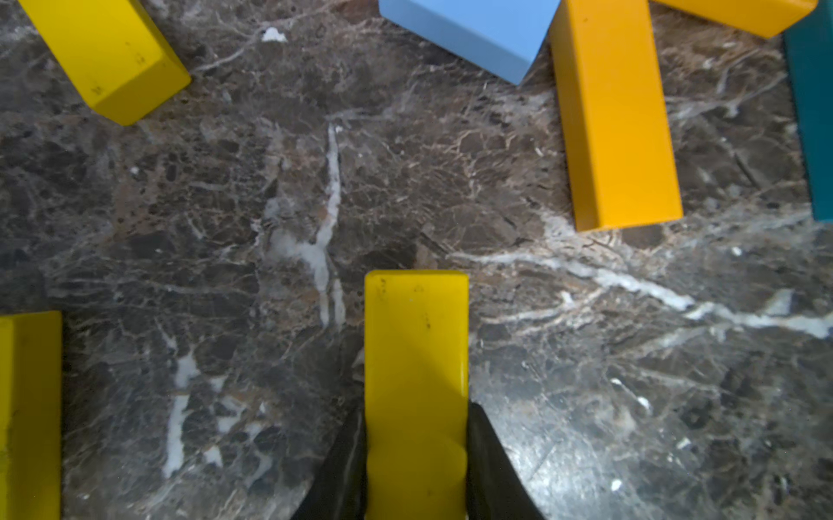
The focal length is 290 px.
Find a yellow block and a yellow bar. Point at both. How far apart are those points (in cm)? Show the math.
Yellow block: at (414, 302), depth ≈ 8.2 cm
Yellow bar: at (611, 102), depth ≈ 10.0 cm
Gap across the image ≈ 9.1 cm
Depth gap = 10.0 − 8.2 = 1.8 cm
Straight-line distance = √(gap across the image² + depth gap²) = √(9.1² + 1.8²) = 9.3 cm
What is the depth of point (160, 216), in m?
0.107
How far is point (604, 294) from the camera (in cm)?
11.0
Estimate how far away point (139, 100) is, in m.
0.103
